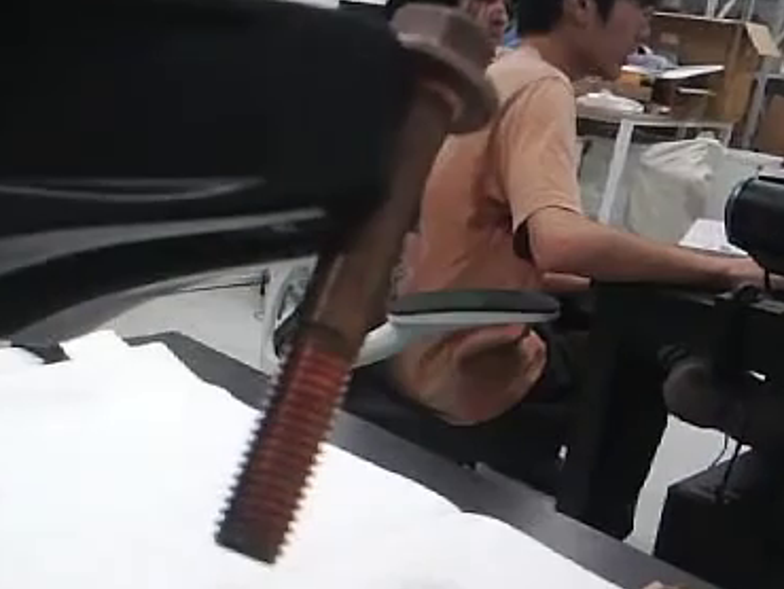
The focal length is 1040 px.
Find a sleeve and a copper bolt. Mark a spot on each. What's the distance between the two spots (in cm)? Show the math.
Sleeve: pixel (537, 134), depth ≈ 148.7 cm
Copper bolt: pixel (452, 98), depth ≈ 13.3 cm
Difference across the image ≈ 44.0 cm
Depth difference = 148.7 - 13.3 = 135.4 cm
Distance = sqrt(difference across the image^2 + depth difference^2) = sqrt(44.0^2 + 135.4^2) = 142.4 cm
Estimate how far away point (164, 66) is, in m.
0.130
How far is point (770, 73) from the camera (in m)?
5.461
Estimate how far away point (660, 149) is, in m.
4.930
